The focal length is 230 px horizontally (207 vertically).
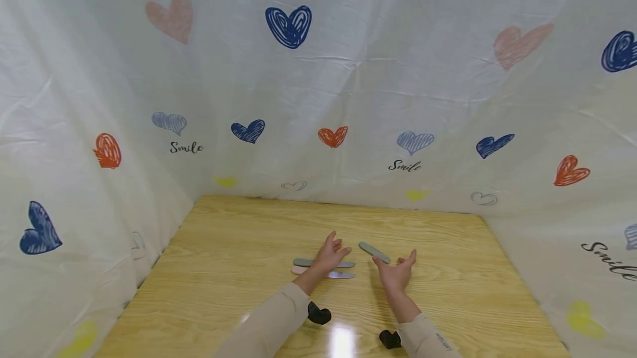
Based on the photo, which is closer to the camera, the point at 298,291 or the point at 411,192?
the point at 298,291

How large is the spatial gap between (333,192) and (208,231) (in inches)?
16.08

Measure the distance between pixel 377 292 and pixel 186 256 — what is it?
1.729 ft

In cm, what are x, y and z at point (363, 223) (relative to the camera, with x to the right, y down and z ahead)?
(14.2, 16.5, 77.3)

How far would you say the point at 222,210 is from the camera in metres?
0.776

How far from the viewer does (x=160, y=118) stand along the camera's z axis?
0.564m

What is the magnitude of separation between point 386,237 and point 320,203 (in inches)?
10.15

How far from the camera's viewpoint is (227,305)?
54.2 centimetres

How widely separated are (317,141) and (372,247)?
390 mm

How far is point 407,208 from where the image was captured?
849 mm

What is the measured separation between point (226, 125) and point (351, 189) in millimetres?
419

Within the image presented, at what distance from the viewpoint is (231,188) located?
0.799 metres

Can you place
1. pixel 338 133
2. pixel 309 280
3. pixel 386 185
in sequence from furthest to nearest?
pixel 386 185
pixel 338 133
pixel 309 280

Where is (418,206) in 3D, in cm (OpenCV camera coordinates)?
(35.2, 11.1, 83.3)

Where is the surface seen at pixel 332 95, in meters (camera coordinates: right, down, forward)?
(0.024, -0.190, 0.473)

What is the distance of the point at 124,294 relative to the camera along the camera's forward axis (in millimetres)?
518

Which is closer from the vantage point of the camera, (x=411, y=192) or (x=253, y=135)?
(x=253, y=135)

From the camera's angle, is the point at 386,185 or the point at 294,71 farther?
the point at 386,185

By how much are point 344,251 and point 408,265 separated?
6.48 inches

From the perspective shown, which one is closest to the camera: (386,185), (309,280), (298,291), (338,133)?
(298,291)

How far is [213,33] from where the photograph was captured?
430 mm

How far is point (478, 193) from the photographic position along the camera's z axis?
778 millimetres

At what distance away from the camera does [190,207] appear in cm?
77.4
